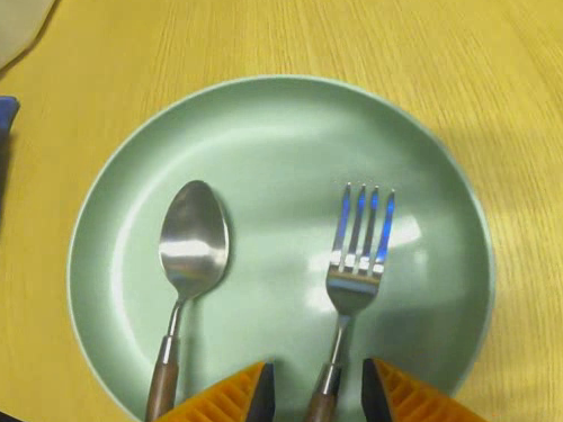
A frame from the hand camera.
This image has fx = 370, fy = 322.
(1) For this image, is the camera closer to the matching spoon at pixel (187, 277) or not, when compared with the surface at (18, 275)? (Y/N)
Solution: Y
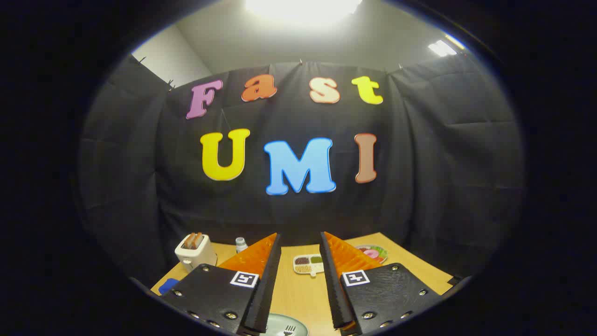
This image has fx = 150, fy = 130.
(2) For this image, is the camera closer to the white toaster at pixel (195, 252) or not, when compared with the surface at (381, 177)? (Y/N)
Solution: Y
